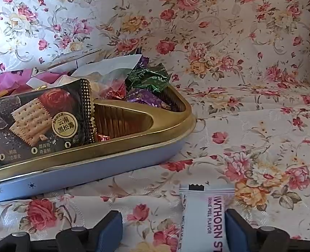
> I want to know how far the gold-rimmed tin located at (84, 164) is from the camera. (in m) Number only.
0.171
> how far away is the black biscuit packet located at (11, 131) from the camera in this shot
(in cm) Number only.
16.9
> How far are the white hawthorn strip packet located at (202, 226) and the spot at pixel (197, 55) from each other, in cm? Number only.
28.0
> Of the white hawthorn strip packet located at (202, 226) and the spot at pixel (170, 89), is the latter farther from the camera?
yes
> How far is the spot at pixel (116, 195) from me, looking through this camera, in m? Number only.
0.175
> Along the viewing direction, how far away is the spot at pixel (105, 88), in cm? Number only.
22.2
